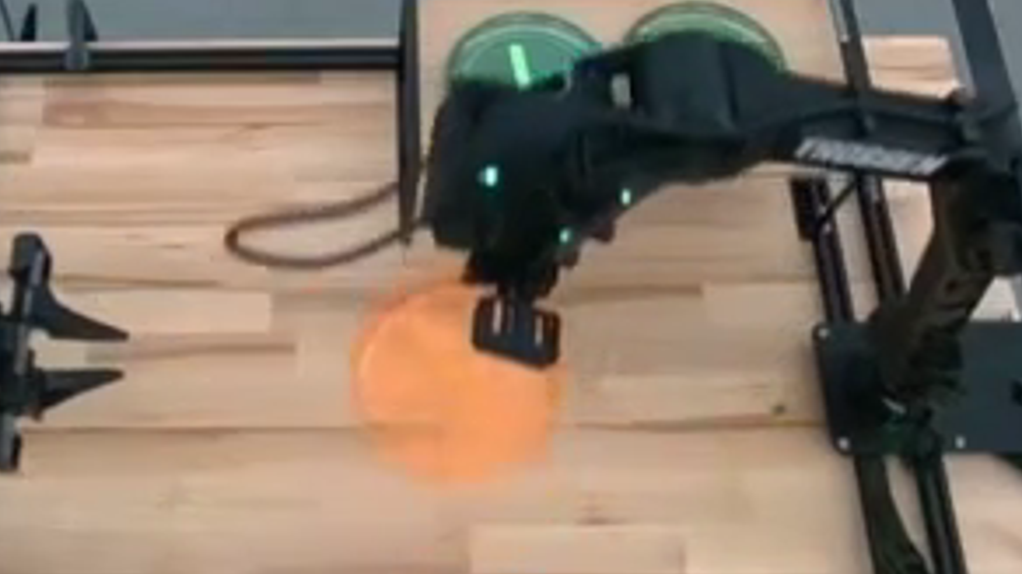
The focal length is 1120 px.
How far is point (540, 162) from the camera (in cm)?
61.1
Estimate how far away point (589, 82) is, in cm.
61.1
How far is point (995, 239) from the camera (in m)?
0.658
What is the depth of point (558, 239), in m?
0.685
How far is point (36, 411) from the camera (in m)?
0.862
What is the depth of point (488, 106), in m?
0.592
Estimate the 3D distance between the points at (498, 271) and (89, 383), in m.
0.343
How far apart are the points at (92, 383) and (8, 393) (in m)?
0.062
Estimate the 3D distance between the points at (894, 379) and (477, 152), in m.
0.518
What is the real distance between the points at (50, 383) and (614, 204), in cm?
45.3
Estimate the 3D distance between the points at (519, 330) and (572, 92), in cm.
15.3
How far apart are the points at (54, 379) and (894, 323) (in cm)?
67.1
